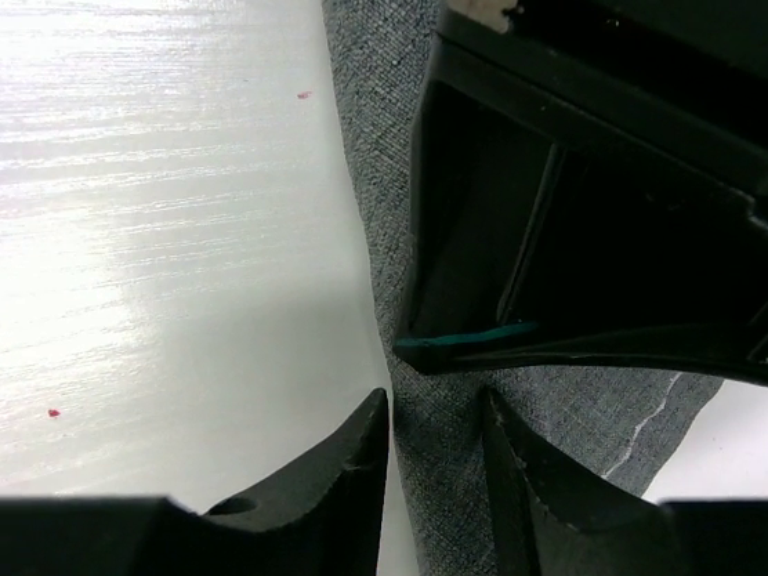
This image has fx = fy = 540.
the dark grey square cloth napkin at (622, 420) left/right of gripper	right
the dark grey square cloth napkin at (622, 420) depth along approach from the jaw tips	1.5 cm
